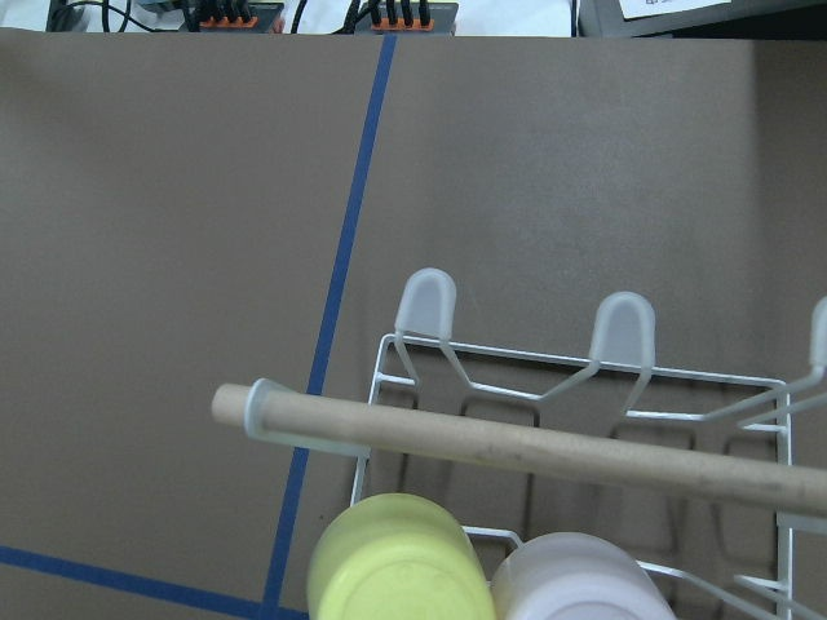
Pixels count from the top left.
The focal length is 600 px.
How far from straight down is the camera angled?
About 19°

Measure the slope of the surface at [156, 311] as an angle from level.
About 0°

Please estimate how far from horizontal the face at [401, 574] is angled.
About 17°

